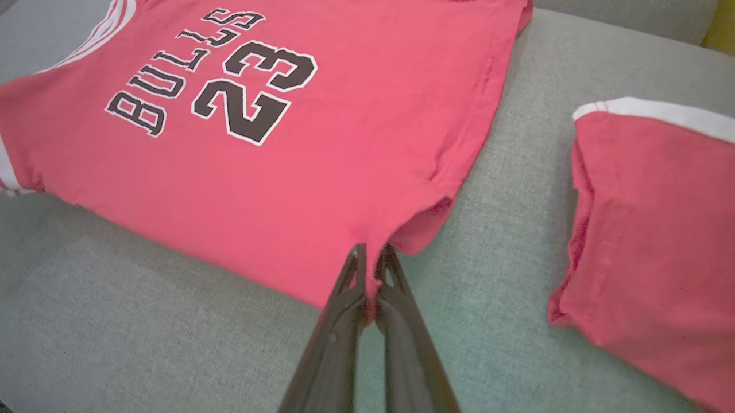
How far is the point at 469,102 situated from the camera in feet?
0.646

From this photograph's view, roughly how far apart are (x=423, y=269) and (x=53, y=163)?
0.977ft

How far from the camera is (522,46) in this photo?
227 mm

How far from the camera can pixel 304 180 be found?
186 millimetres

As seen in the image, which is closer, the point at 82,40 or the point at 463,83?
the point at 463,83

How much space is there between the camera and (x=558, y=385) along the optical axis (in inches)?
5.69

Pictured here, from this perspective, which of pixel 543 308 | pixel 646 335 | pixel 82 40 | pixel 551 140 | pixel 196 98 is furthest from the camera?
pixel 82 40

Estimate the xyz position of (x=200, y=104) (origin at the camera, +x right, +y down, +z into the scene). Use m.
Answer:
(-0.132, -0.098, 0.220)

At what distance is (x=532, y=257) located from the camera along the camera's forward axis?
0.164 meters

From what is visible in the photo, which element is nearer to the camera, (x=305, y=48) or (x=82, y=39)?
(x=305, y=48)

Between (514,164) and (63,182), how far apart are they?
12.97 inches

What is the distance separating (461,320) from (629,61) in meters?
0.253

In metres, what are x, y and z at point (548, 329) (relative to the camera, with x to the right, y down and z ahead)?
(0.099, 0.055, 0.153)

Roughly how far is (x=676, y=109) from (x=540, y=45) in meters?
0.120

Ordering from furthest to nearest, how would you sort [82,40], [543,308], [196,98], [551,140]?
[82,40]
[196,98]
[551,140]
[543,308]

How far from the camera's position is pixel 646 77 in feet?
0.687

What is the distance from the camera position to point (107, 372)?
17.9cm

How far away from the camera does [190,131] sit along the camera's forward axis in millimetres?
210

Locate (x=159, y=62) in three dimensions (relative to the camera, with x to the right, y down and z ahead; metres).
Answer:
(-0.186, -0.149, 0.244)

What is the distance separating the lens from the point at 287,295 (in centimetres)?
17.2

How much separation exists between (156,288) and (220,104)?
5.65 inches

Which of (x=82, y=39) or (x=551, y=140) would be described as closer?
(x=551, y=140)

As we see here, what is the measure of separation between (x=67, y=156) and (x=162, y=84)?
0.307 feet
